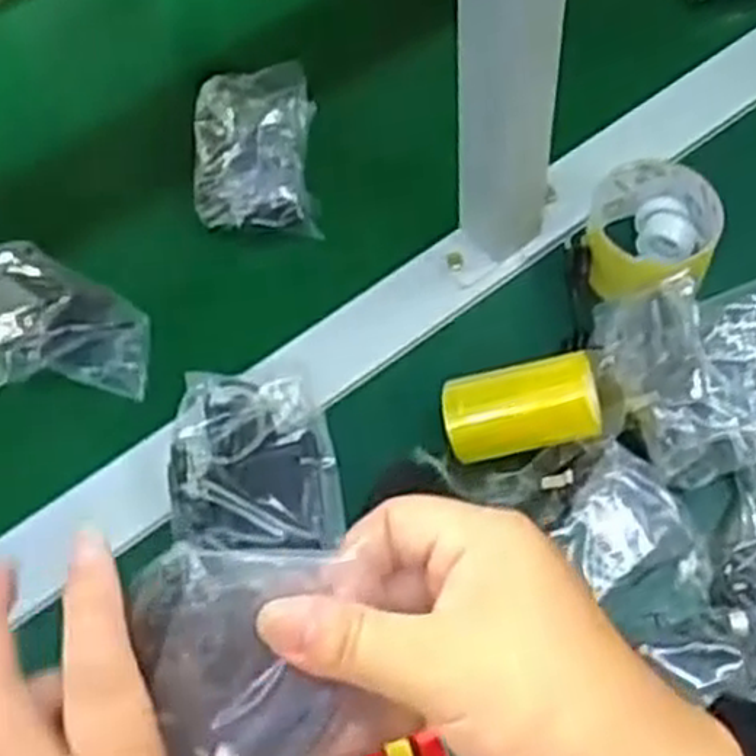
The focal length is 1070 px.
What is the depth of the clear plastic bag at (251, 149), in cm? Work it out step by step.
Endpoints: (281, 62), (281, 231)
Real span ≈ 11.7 cm
Span in pixels = 231 - 62 = 169 px
Distance = focal length * real span / span in pixels = 1070 * 11.7 / 169 = 74.1 cm
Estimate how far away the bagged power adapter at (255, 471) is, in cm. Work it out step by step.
Endpoints: (168, 462), (337, 463)
Real span ≈ 9.8 cm
Span in pixels = sqrt((337 - 168)^2 + (463 - 462)^2) = 169 px
Distance = focal length * real span / span in pixels = 1070 * 9.8 / 169 = 62.0 cm
